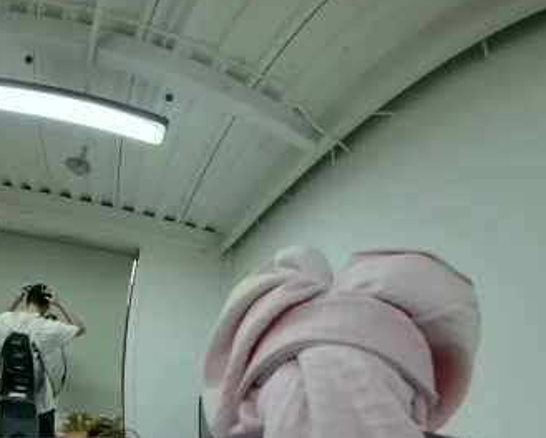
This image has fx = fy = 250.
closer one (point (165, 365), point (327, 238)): Point (327, 238).
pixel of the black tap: Not in view.
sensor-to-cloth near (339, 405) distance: 0.07 m.
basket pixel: No basket in this image.
